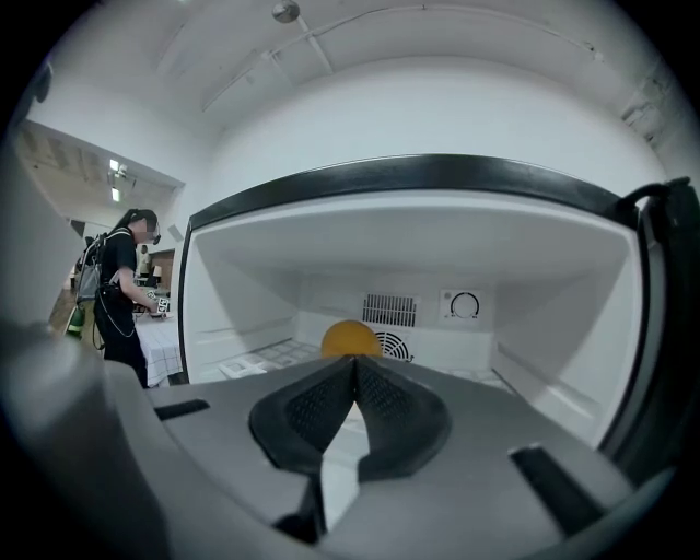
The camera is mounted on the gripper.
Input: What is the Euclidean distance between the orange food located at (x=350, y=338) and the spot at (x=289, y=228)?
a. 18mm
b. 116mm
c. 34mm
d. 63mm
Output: b
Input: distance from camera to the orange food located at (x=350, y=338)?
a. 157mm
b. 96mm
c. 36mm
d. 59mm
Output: a
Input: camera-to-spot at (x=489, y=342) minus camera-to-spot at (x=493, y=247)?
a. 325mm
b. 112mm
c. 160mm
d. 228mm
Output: b
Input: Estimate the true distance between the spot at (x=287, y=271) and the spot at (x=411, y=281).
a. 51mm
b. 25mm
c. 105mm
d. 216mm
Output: d
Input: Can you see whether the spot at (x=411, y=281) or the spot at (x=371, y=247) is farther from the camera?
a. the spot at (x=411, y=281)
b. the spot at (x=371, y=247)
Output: a
